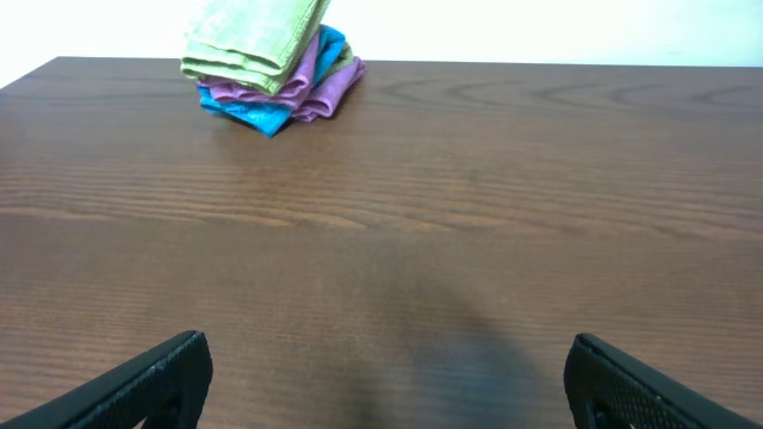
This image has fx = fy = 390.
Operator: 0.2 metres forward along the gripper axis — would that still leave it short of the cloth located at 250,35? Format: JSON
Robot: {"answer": true}
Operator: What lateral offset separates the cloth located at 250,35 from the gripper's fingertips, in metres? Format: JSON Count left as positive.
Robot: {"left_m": 0.13}
